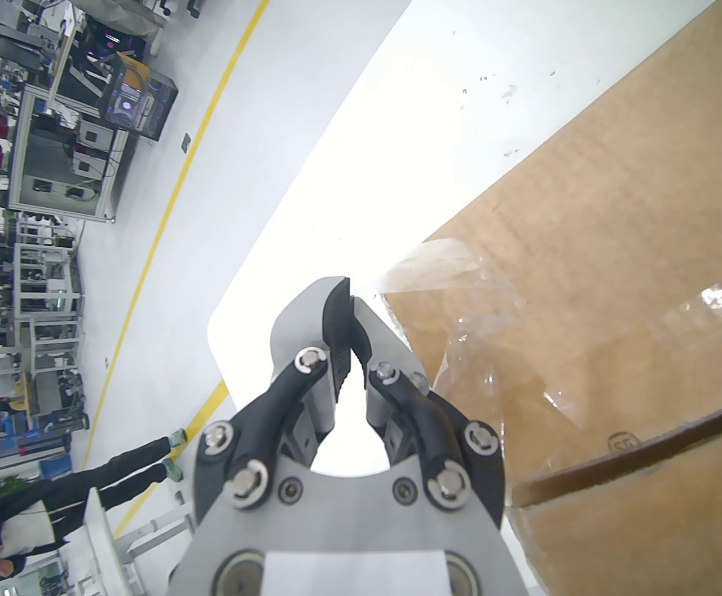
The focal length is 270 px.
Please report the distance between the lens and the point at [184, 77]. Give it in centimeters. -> Maybe 195.7 centimeters.
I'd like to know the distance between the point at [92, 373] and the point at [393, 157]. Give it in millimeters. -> Just about 4724 millimeters.
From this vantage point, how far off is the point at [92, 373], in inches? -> Maybe 131.3 inches.
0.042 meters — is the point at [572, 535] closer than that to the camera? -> No
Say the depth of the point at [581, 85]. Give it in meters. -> 0.228 meters.
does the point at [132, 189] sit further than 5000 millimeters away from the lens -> No
